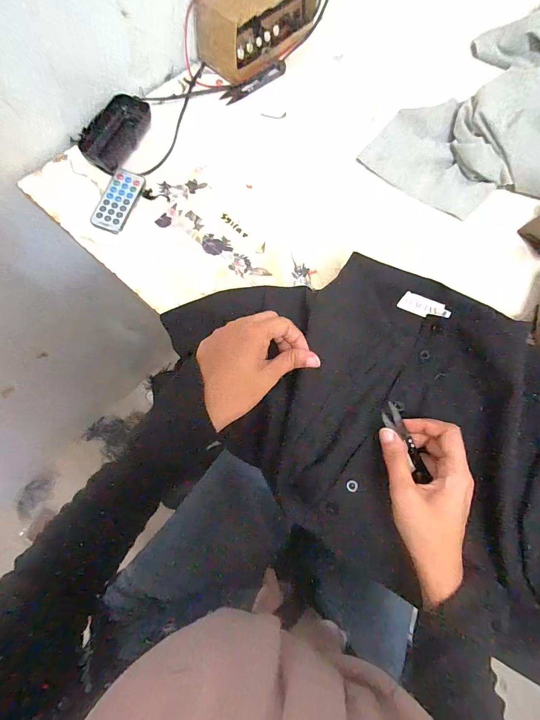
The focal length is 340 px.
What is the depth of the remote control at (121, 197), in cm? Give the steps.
Edges: (133, 172), (103, 230)
True span parallel to the image plane ≈ 8.0 cm
Span in the image = √((133 - 103)² + (230 - 172)²) = 65 px
Depth = focal length · true span / span in the image = 340 · 8.0 / 65 = 41.8 cm
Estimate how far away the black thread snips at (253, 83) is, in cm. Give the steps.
Edges: (220, 99), (285, 63)
True span parallel to the image plane ≈ 10.8 cm
Span in the image = √((285 - 220)² + (99 - 63)²) = 74 px
Depth = focal length · true span / span in the image = 340 · 10.8 / 74 = 49.6 cm
